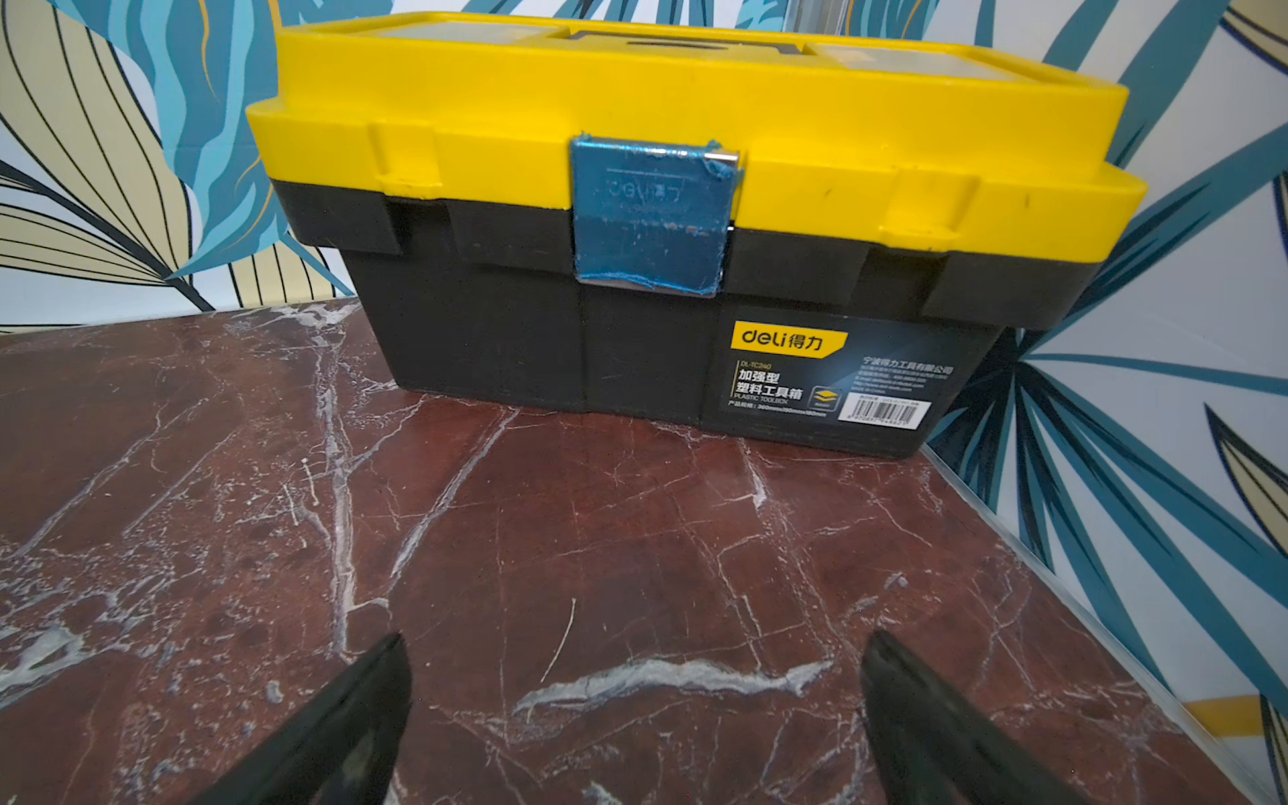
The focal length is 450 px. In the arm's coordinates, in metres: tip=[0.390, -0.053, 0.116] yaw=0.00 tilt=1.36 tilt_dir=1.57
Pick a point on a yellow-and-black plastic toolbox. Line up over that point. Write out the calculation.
Yellow-and-black plastic toolbox: pixel (682, 210)
Spot straight below the gripper: (625, 795)
Gap right in the image ≈ 0.017 m
Gap up in the image ≈ 0.145 m
Image right, in the arm's axes = (cos(yaw), sin(yaw)) = (cos(0.00), sin(0.00)) = (1.000, 0.000)
Image up, in the arm's axes = (-sin(yaw), cos(yaw)) = (0.000, 1.000)
Move = gap right × image right + gap up × image up = 0.017 × (1.000, 0.000) + 0.145 × (0.000, 1.000) = (0.017, 0.145) m
New position = tip + move = (0.390, -0.053) + (0.017, 0.145) = (0.407, 0.092) m
Length of the move = √(0.017² + 0.145²) = 0.146 m
Already lined up (within 0.02 m)? 0.146 ≥ 0.02, so no
